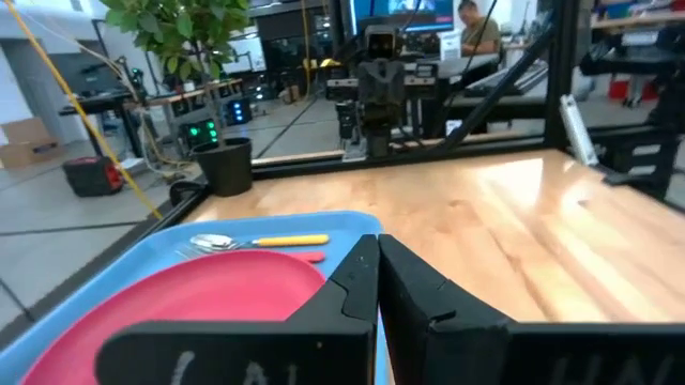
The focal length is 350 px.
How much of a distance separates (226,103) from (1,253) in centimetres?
342.5

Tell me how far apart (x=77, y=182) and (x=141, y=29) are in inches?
164.69

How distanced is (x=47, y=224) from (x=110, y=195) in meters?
0.660

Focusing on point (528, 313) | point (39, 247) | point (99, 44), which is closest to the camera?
point (528, 313)

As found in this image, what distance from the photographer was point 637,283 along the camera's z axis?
0.326 metres

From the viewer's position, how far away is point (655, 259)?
13.93 inches

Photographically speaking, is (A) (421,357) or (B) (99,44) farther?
(B) (99,44)

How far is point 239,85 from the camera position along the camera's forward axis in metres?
5.550

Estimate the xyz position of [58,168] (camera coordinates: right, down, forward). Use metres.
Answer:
(-4.285, -0.413, 5.117)

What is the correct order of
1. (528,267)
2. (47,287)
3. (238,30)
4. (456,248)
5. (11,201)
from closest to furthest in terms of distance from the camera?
(528,267), (456,248), (238,30), (47,287), (11,201)

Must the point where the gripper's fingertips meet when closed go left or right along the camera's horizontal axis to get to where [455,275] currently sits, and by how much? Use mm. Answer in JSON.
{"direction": "right", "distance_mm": 110}

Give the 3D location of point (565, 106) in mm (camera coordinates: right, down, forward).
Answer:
(414, -169, 645)

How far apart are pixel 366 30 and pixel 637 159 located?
0.635m

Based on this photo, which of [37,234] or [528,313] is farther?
[37,234]

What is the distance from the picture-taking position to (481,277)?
14.49 inches

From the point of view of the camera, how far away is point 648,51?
0.746 meters

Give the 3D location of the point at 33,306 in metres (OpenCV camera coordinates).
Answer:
(-1.796, 0.636, 1.977)

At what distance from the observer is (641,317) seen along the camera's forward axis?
0.290 metres

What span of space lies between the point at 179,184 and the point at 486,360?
0.765m

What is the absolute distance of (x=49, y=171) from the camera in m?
5.175

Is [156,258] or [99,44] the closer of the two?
[156,258]

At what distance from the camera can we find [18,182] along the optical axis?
4920 millimetres

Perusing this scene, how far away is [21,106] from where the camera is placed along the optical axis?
5074 millimetres

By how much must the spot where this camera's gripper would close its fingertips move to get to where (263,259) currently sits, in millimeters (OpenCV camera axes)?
(-106, 55, 296)

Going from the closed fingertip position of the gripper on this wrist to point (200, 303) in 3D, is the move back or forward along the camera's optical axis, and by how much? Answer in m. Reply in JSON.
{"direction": "forward", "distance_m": 0.269}

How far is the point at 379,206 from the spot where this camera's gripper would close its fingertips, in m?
0.460

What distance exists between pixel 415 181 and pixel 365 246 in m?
0.566
